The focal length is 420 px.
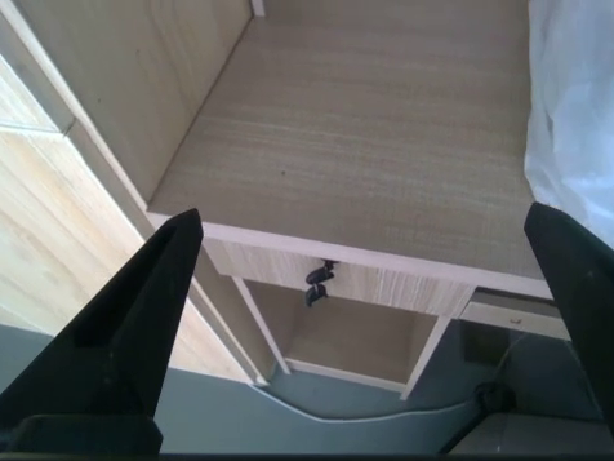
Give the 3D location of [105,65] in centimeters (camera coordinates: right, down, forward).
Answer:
(-15.6, -12.8, 33.0)

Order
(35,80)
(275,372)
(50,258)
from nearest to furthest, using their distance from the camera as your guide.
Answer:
(35,80) → (50,258) → (275,372)

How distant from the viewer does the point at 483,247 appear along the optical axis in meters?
0.363

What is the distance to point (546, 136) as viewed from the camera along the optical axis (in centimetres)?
37.3

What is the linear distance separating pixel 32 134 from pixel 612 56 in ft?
1.428

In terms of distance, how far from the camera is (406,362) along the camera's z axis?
35.48 inches

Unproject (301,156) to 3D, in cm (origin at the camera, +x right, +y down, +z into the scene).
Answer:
(-0.5, -7.6, 43.6)

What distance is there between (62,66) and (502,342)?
3.484 ft

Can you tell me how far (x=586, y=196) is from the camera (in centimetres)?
30.7

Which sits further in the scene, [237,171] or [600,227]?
[237,171]

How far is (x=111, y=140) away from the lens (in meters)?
0.351

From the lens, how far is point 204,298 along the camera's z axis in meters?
0.591

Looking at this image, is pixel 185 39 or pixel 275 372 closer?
pixel 185 39

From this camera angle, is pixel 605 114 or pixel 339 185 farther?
pixel 339 185

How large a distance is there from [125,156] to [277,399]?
0.795 metres

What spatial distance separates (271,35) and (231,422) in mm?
843

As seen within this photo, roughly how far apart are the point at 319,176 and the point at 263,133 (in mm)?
87

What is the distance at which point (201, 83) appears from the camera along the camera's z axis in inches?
18.90

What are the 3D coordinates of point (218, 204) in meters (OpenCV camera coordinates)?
(-0.085, -0.025, 0.411)

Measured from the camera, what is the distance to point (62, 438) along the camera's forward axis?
0.214 ft

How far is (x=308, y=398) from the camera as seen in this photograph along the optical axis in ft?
3.278

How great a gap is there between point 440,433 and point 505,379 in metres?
0.206

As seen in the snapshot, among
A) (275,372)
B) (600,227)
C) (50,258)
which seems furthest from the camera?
(275,372)
